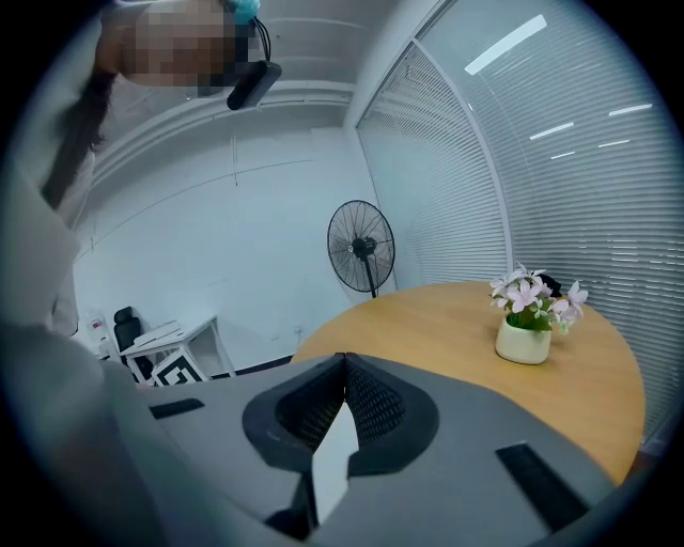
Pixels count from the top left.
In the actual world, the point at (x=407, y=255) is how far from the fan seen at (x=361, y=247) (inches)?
Estimated: 16.5 inches.
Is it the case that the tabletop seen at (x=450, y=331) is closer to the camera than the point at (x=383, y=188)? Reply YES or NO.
YES
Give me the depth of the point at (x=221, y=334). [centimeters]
145.1 centimeters.
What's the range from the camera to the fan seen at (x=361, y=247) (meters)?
Close to 1.378 meters.
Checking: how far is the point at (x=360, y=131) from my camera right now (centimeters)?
It's roughly 143.1 centimeters from the lens.
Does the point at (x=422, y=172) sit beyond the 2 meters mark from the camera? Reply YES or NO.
NO
